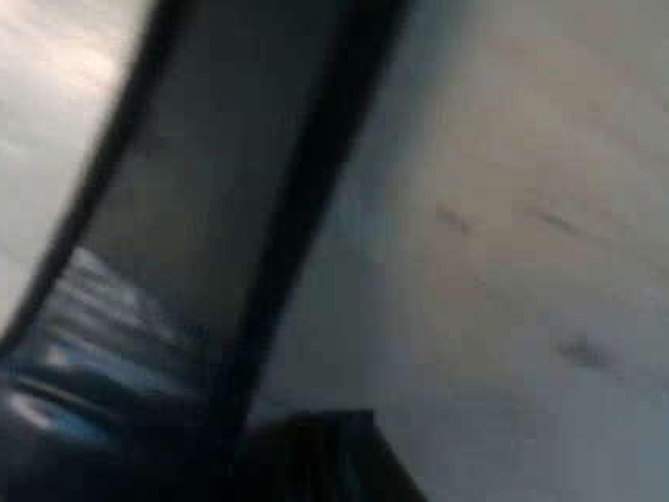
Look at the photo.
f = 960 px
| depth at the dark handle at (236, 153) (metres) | 0.094 |
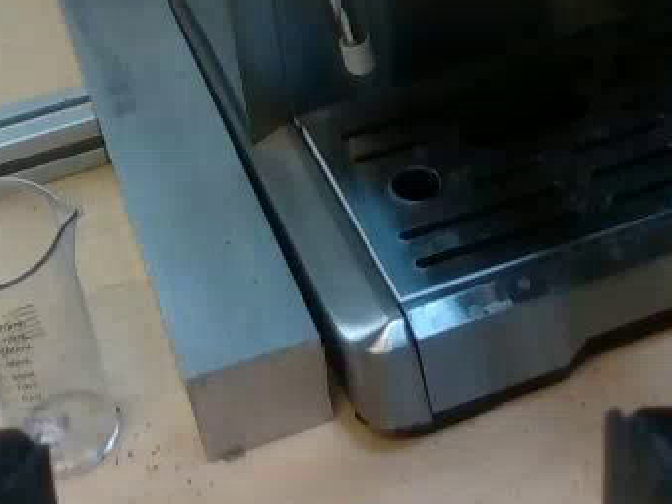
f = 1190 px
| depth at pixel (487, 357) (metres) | 0.431 |
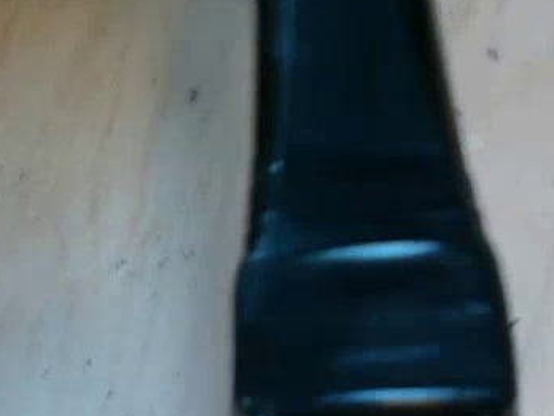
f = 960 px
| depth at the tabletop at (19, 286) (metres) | 0.249 |
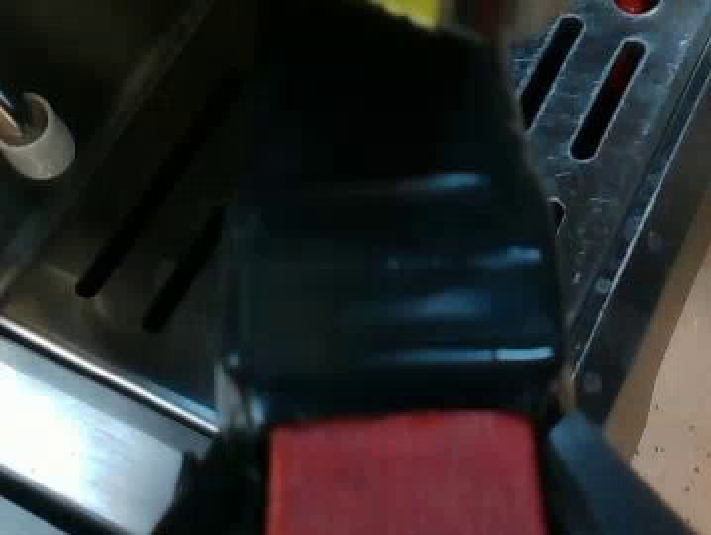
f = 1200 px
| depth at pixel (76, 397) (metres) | 0.239 |
